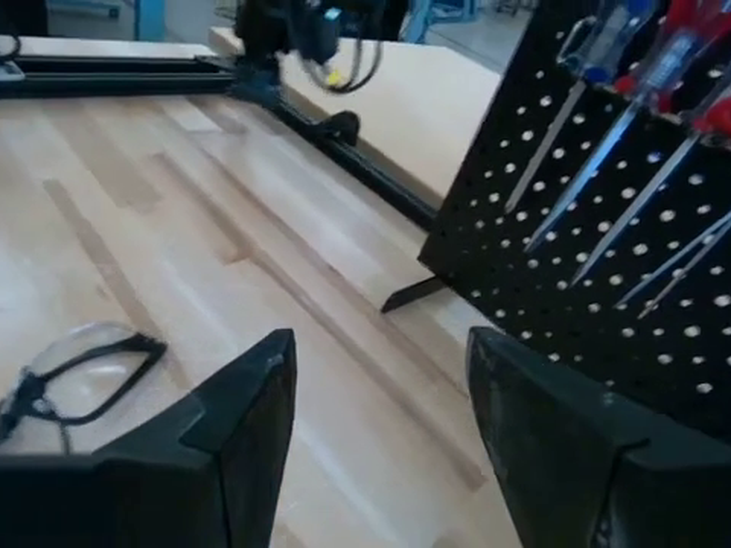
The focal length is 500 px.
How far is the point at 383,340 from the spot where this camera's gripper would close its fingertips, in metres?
0.28

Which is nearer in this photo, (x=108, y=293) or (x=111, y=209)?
(x=108, y=293)

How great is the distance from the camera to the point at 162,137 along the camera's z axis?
528mm

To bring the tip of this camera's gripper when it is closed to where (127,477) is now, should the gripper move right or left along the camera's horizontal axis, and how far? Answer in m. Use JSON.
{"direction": "left", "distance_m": 0.022}

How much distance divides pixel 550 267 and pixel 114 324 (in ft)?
1.00

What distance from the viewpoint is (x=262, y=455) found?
76 millimetres

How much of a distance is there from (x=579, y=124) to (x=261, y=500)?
1.048 feet

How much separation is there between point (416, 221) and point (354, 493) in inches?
12.77

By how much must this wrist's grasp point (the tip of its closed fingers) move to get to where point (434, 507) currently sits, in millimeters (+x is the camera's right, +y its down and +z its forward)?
(36, 117, 178)

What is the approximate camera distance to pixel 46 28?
7.359ft

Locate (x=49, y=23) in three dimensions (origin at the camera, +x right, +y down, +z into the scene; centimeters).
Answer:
(-160.6, -127.4, 238.2)

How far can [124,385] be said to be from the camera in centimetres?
28.1

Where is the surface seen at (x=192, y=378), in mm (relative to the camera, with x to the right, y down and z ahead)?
(-109, 66, 304)

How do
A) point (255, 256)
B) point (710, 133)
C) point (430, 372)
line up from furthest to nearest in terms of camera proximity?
point (255, 256), point (430, 372), point (710, 133)

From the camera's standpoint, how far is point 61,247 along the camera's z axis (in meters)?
0.35

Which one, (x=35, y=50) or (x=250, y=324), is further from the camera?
(x=35, y=50)

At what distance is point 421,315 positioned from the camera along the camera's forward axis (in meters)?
0.42

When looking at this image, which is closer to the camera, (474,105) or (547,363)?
(547,363)

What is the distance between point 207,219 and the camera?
43.6 cm

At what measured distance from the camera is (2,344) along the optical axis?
0.916 ft

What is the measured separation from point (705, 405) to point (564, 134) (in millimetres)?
191

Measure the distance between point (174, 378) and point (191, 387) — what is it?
0.042ft

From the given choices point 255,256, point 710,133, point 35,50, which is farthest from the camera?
point 35,50

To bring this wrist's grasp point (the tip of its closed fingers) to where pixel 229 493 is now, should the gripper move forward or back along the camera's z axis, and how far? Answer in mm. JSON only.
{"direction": "back", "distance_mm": 49}

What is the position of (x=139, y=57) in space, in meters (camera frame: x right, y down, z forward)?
(-0.314, -0.301, 0.660)

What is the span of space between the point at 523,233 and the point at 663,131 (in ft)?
0.36

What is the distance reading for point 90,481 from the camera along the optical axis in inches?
1.30
